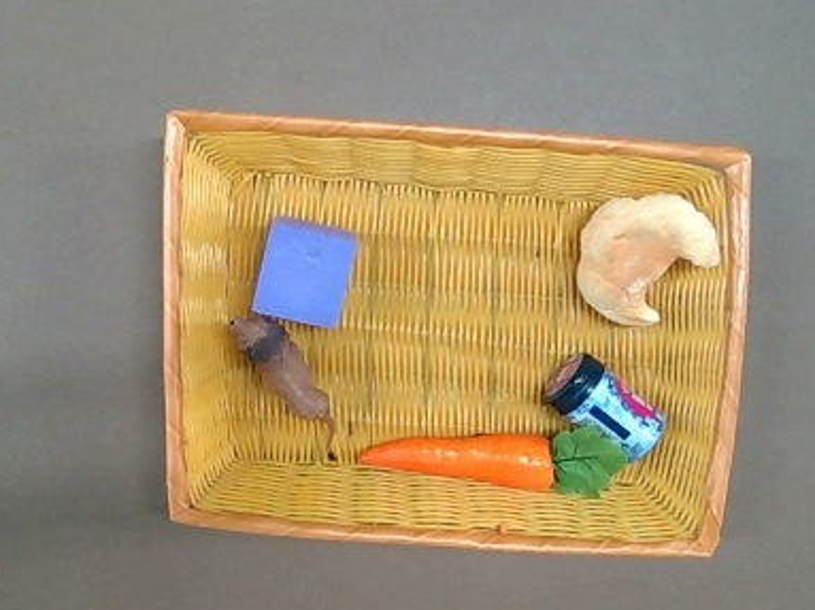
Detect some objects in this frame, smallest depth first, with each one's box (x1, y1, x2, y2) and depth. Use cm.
- blue block: [253, 217, 357, 327]; 55.4 cm
- croissant: [577, 193, 721, 325]; 56.3 cm
- brown toy mouse: [230, 312, 338, 459]; 56.5 cm
- small blue bottle: [545, 353, 666, 461]; 58.5 cm
- orange toy carrot: [360, 427, 626, 497]; 59.6 cm
- yellow wicker basket: [164, 113, 751, 555]; 61.8 cm

